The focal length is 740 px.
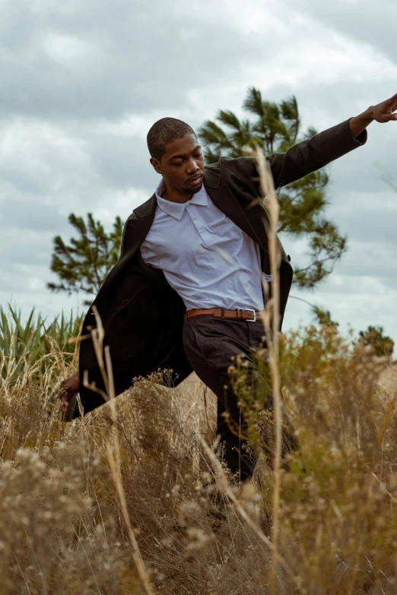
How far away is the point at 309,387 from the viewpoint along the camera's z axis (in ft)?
6.49

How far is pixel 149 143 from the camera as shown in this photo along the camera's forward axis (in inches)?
175

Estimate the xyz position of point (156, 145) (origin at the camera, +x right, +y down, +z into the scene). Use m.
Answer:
(-0.25, -0.89, 4.34)

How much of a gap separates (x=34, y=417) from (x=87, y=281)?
80.0ft

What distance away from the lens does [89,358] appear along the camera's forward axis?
498cm

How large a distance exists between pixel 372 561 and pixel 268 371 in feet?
2.97

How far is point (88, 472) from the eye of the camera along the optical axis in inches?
158

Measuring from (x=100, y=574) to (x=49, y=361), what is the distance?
618 cm

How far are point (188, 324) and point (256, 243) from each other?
621 millimetres

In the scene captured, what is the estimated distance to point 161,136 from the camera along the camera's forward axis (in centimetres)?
432

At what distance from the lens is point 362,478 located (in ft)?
6.58

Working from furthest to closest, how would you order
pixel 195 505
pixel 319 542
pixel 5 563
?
pixel 195 505
pixel 5 563
pixel 319 542

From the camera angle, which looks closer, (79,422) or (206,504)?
(206,504)

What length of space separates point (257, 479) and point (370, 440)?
2373mm

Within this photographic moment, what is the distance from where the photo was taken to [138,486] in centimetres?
398

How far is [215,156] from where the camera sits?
894 inches

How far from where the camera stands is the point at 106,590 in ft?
9.17

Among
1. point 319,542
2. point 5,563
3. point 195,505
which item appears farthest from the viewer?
point 195,505

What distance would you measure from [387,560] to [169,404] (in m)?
1.84

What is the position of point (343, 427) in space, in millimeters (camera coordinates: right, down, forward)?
(392, 352, 2000)

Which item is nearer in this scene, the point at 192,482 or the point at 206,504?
the point at 206,504

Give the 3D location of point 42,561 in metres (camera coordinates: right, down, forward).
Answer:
(-0.43, 0.73, 2.04)

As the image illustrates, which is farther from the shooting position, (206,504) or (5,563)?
(206,504)
